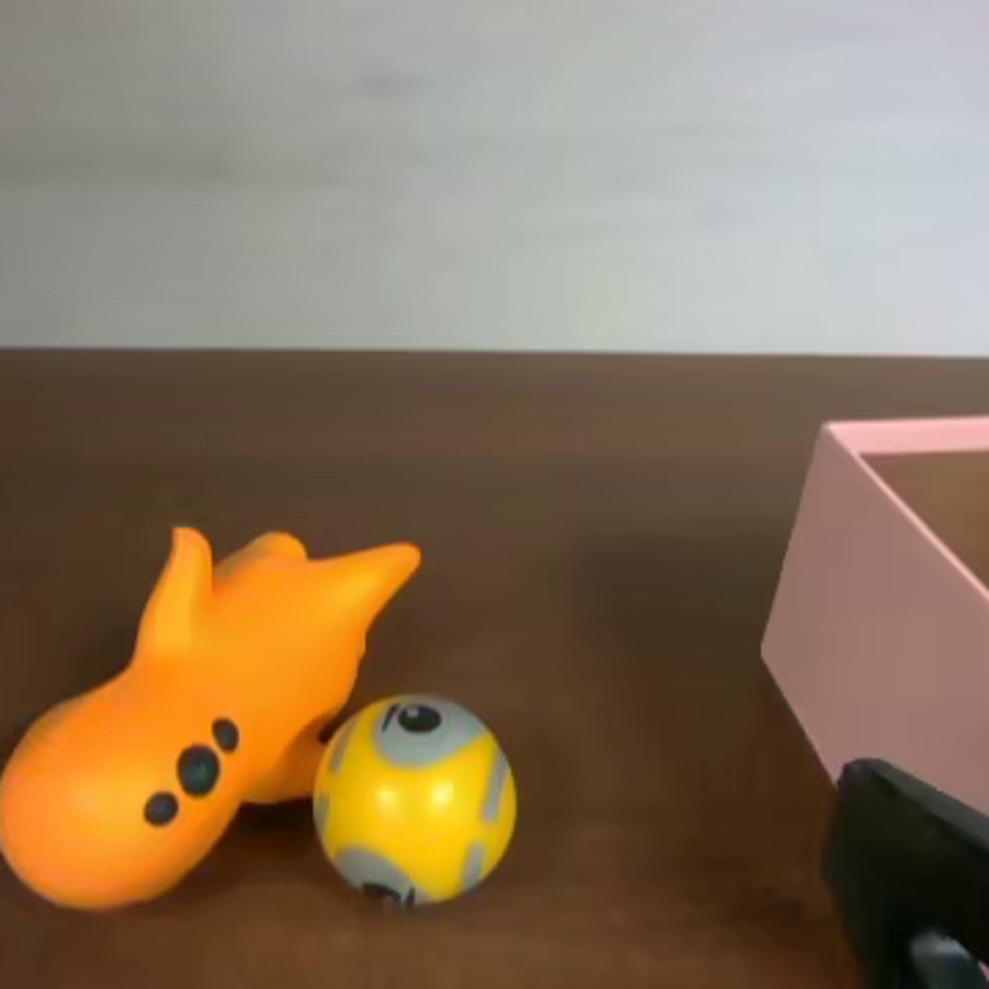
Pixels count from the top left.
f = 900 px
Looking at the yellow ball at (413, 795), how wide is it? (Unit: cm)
Somewhere near 6 cm.
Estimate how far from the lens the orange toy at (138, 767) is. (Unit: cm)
24 cm.
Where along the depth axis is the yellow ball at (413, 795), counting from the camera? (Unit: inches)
Roughly 9 in from the viewpoint.
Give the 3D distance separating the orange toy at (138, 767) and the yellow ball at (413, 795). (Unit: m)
Around 0.07 m, point to point.
